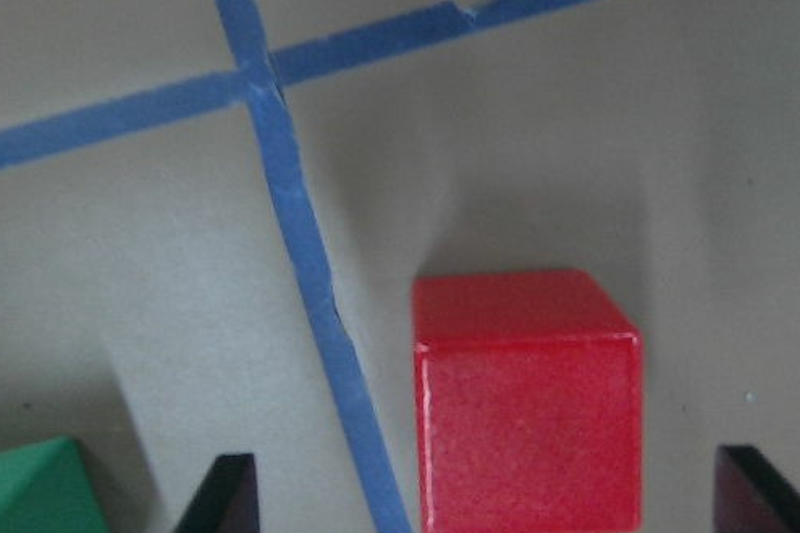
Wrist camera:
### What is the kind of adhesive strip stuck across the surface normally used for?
Masking or marking off areas

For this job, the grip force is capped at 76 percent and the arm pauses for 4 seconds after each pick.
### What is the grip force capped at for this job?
The grip force is capped at 76 percent.

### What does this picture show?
A glossy red block sits on a greyish surface marked with crossing strips of blue tape, with part of a green object at the lower left and dark gripper tips at the bottom edge.

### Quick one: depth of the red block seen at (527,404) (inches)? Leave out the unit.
6.3

